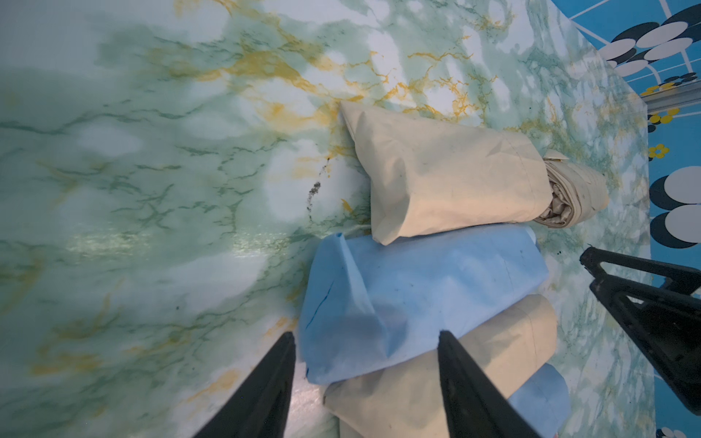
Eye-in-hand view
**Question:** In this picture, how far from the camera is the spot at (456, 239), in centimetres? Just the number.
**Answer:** 14.6

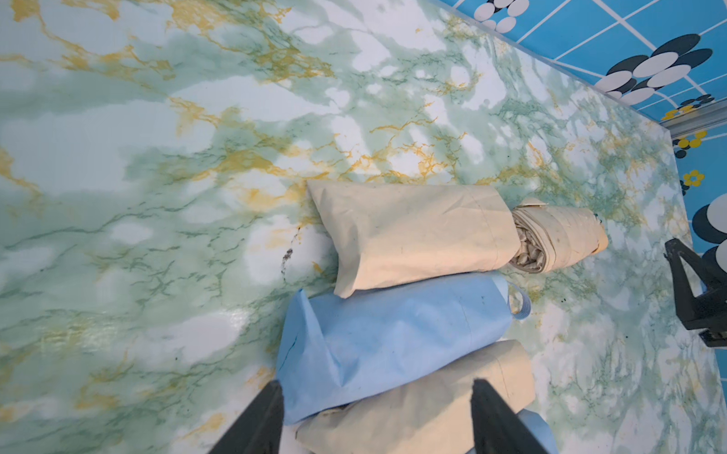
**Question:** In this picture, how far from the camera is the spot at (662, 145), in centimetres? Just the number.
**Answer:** 59.3

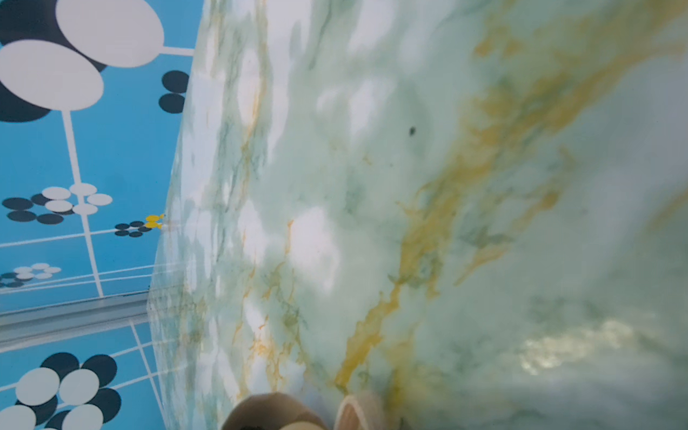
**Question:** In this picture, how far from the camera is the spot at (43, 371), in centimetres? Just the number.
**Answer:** 50.3

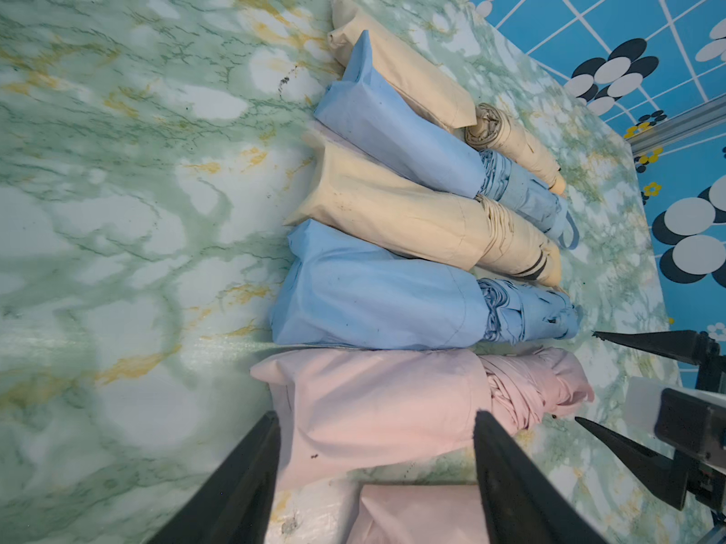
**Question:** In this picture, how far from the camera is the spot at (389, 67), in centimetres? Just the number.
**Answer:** 25.6

